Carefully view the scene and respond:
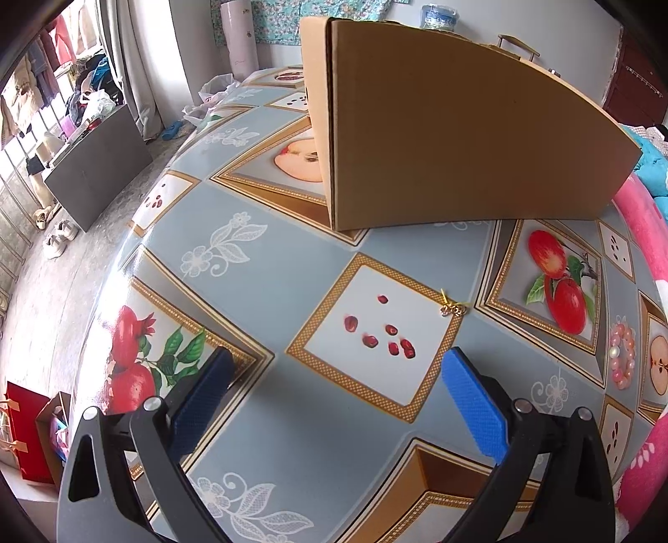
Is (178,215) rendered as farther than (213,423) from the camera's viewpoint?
Yes

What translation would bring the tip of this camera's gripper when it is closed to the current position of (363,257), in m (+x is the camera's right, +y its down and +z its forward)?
(0.016, -0.048, 0.010)

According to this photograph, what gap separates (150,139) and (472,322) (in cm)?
193.2

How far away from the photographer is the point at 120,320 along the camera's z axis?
0.120m

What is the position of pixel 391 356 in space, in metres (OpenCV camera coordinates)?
(0.027, 0.035, 0.114)

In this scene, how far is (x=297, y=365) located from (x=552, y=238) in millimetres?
210

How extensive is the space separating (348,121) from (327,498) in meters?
0.157

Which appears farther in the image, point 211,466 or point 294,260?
point 294,260

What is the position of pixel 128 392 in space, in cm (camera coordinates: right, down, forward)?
(-11.5, 6.2, 9.9)

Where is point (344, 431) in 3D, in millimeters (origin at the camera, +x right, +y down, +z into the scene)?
(4, 65, 98)

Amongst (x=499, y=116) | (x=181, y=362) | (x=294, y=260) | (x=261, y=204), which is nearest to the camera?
(x=499, y=116)

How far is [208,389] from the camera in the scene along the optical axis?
8.3 centimetres

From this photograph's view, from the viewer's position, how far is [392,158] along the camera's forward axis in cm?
10.6

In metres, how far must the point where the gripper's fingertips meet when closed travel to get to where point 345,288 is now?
0.032

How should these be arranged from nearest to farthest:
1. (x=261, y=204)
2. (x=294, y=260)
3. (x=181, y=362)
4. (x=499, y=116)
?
(x=499, y=116), (x=181, y=362), (x=294, y=260), (x=261, y=204)

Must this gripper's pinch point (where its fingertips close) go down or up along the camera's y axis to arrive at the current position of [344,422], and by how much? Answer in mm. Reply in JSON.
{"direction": "down", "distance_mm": 26}

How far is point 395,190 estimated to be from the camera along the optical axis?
0.124 meters

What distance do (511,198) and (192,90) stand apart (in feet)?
5.711

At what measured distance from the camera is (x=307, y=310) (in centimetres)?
12.6

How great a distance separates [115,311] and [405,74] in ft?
0.662

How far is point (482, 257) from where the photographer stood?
141 millimetres

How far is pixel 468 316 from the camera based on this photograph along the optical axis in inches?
4.83

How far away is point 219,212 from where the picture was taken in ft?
0.525

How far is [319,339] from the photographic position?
4.68 inches

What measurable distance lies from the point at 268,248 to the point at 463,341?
4.66 inches

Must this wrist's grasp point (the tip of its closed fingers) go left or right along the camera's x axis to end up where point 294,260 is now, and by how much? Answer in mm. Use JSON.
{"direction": "left", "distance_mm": 21}
